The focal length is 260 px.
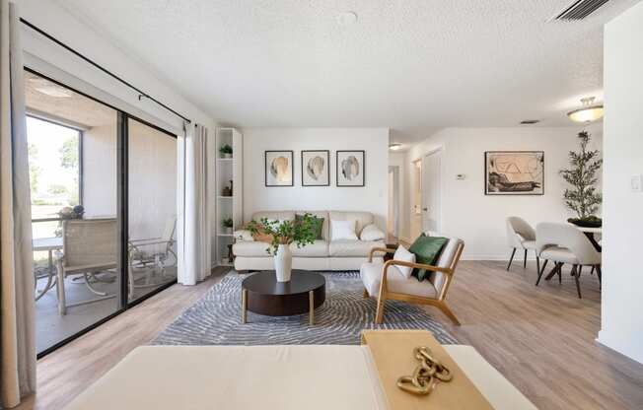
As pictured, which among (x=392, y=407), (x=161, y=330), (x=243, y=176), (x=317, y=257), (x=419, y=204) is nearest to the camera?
(x=392, y=407)

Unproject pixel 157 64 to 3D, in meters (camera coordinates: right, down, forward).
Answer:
(-1.62, -1.39, 2.58)

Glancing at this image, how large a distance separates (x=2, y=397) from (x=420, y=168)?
6664 mm

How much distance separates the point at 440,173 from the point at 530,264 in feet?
7.11

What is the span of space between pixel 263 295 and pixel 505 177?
4.87 metres

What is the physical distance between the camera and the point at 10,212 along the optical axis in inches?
56.6

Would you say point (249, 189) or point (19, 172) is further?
point (249, 189)

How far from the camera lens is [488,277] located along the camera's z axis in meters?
3.81

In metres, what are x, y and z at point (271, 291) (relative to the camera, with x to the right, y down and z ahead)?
(-0.44, 0.76, 2.31)

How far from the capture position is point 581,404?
57.8 inches

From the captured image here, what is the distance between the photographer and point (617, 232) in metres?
1.98

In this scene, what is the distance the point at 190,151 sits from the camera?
3549 mm

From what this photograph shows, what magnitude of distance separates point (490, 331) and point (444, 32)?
8.26 feet

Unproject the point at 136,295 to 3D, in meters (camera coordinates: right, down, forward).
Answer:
(-2.10, 1.02, 2.97)

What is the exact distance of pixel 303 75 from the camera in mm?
2787

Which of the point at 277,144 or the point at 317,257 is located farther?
the point at 277,144

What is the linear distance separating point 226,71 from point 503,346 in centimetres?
352

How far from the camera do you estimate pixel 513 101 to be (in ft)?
11.6

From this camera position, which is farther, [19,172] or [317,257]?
[317,257]

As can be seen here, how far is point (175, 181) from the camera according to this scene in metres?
3.66

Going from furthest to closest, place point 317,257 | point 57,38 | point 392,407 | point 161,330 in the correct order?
point 317,257
point 161,330
point 57,38
point 392,407

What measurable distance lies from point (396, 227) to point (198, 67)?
6.36 metres

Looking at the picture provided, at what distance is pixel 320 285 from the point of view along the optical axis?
2.46 metres
